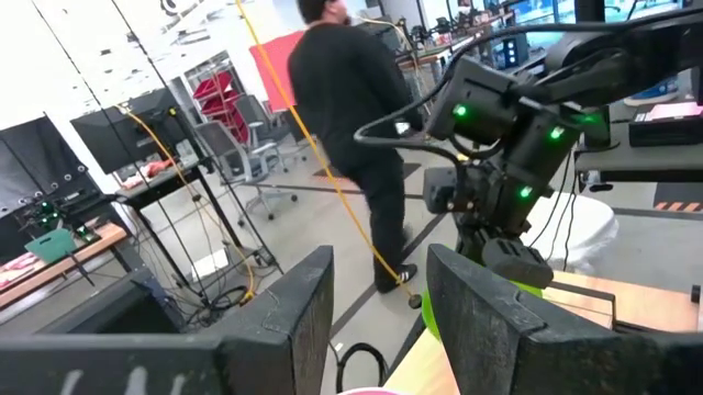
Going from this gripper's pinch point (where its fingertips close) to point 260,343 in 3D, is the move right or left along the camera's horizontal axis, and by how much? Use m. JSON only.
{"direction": "left", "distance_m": 0.022}

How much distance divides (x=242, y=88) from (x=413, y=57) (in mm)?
2349

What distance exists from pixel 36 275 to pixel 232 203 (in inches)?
72.83

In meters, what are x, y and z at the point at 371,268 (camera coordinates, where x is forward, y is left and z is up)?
(2.381, -0.115, -0.449)

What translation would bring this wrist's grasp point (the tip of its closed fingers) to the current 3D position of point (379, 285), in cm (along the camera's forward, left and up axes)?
(199.3, -13.7, -48.2)

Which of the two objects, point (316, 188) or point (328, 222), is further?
point (316, 188)

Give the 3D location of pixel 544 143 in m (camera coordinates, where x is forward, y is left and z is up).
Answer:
(0.310, -0.166, 0.051)

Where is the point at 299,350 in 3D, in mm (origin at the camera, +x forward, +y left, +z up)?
(61, 10, -26)

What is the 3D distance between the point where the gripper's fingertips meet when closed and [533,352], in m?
0.06

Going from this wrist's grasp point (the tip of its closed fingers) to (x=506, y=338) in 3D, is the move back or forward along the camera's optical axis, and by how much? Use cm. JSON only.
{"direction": "back", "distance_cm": 4.6}

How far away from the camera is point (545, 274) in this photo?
306mm

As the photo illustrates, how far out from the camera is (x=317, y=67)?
1350 mm

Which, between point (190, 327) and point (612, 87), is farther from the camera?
point (190, 327)

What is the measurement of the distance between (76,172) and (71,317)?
2279 mm

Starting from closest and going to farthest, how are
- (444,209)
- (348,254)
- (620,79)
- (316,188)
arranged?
(620,79)
(444,209)
(348,254)
(316,188)

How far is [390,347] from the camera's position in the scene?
1746mm

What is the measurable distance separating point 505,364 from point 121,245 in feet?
8.48

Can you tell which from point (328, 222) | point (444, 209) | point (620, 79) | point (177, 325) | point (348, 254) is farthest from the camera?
point (328, 222)

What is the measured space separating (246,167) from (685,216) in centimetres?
323.0

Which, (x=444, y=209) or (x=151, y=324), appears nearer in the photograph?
(x=444, y=209)

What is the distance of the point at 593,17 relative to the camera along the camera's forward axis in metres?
0.69

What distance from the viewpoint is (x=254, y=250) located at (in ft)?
9.49

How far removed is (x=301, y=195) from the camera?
403.7 centimetres

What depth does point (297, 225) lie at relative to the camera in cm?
333.9

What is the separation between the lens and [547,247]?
1.07 metres

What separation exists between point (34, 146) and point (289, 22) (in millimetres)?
3198

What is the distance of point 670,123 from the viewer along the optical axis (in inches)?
26.62
